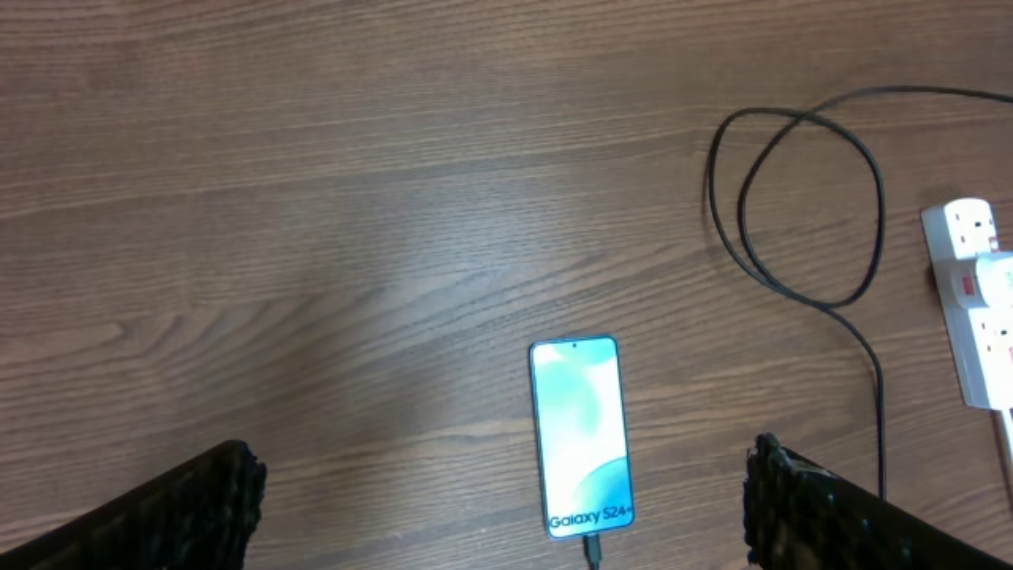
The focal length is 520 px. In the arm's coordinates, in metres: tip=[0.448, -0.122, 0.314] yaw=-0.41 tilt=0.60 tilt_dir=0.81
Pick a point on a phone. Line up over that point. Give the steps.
Phone: pixel (575, 363)
Going straight down, the gripper lands at: (412, 370)
Error right in the picture ≈ 0.132 m
Error up in the picture ≈ 0.006 m
Picture right, in the arm's axes = (cos(yaw), sin(yaw)) = (cos(-0.41), sin(-0.41)) = (0.917, -0.399)
Picture up, in the arm's axes = (-sin(yaw), cos(yaw)) = (0.399, 0.917)
Move = error right × picture right + error up × picture up = 0.132 × (0.917, -0.399) + 0.006 × (0.399, 0.917) = (0.123, -0.047) m
New position = tip + move = (0.448, -0.122) + (0.123, -0.047) = (0.571, -0.169) m
Distance to move = √(0.123² + (-0.047)²) = 0.132 m
Lined up already (within 0.02 m)? 0.132 ≥ 0.02, so no
